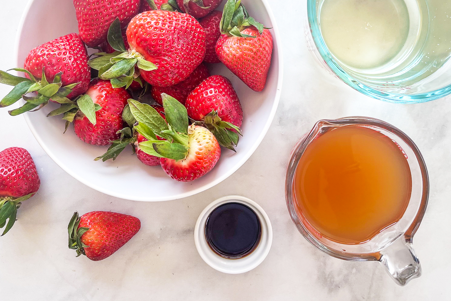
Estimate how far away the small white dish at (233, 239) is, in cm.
34.5
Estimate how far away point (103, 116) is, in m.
0.281
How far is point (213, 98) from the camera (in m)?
0.284
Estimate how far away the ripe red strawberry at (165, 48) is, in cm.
27.1
